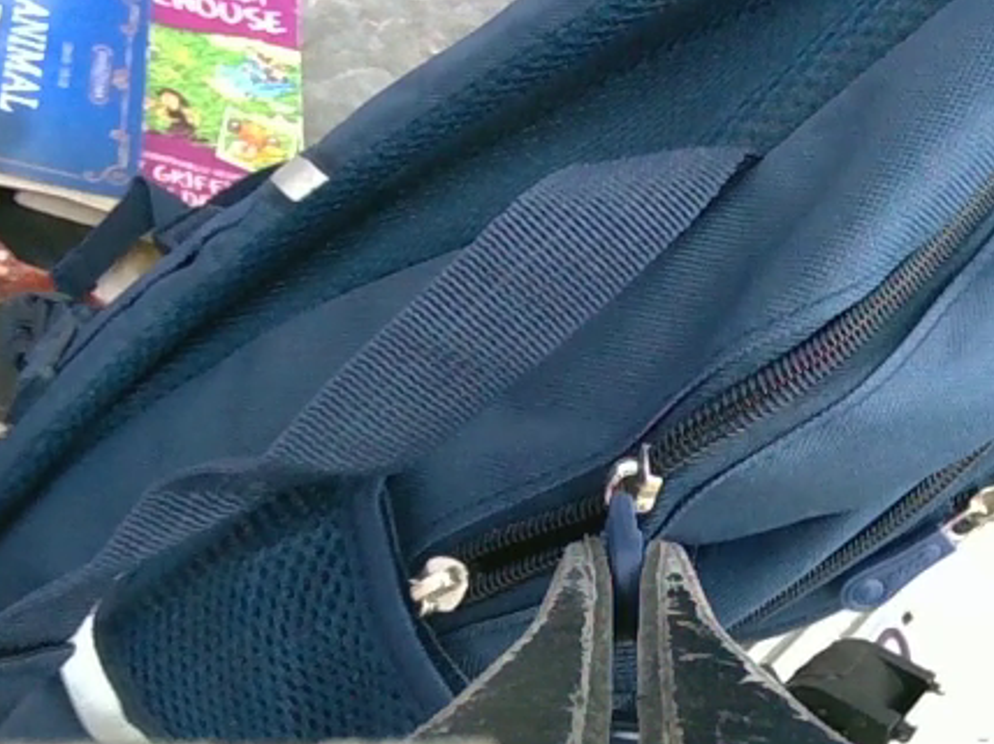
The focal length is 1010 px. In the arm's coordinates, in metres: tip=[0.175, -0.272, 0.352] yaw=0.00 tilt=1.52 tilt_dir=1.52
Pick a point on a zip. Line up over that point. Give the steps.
Zip: pixel (508, 557)
Where the gripper would land: (397, 691)
Offset right in the picture ≈ 0.006 m
Offset up in the picture ≈ 0.021 m
Picture right, in the arm's axes = (cos(yaw), sin(yaw)) = (cos(0.00), sin(0.00)) = (1.000, 0.000)
Picture up, in the arm's axes = (-sin(yaw), cos(yaw)) = (0.000, 1.000)
Move = offset right × picture right + offset up × picture up = 0.006 × (1.000, 0.000) + 0.021 × (0.000, 1.000) = (0.006, 0.021) m
Goal = tip + move = (0.175, -0.272) + (0.006, 0.021) = (0.181, -0.251) m
Distance to move = √(0.006² + 0.021²) = 0.022 m
Lined up before the move (within 0.02 m)? 0.022 ≥ 0.02, so no
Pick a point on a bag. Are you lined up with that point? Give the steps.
Bag: pixel (740, 253)
Where the gripper would land: (397, 691)
Offset right in the picture ≈ 0.009 m
Offset up in the picture ≈ 0.057 m
Picture right, in the arm's axes = (cos(yaw), sin(yaw)) = (cos(0.00), sin(0.00)) = (1.000, 0.000)
Picture up, in the arm's axes = (-sin(yaw), cos(yaw)) = (0.000, 1.000)
Move = offset right × picture right + offset up × picture up = 0.009 × (1.000, 0.000) + 0.057 × (0.000, 1.000) = (0.009, 0.057) m
Goal = tip + move = (0.175, -0.272) + (0.009, 0.057) = (0.184, -0.215) m
Distance to move = √(0.009² + 0.057²) = 0.058 m
Lined up (within 0.02 m)? 0.058 ≥ 0.02, so no
